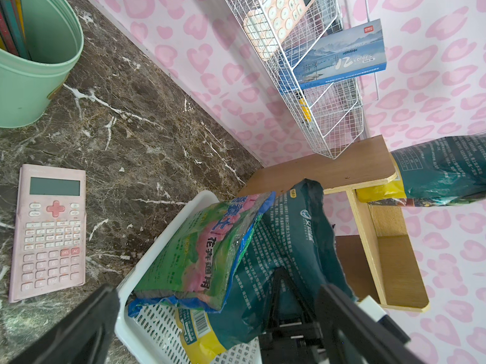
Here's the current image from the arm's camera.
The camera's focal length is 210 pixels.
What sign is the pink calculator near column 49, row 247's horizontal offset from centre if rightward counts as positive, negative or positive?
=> negative
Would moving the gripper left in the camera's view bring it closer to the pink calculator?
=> yes
